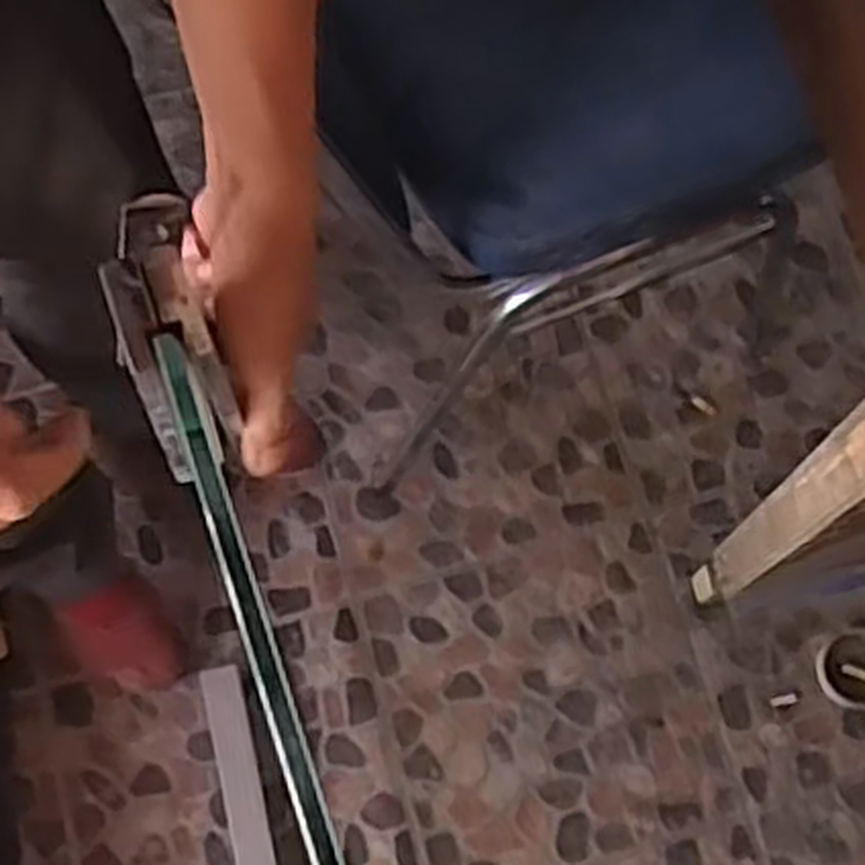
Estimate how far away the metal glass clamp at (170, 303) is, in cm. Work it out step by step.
Endpoints: (126, 204), (193, 479)
Physical size ~ 11.4 cm
Apparent size = sqrt((193 - 126)**2 + (479 - 204)**2) = 283 px
Focal length ~ 1200 px
Distance from the camera = focal length * physical size / apparent size = 1200 * 11.4 / 283 = 48.3 cm
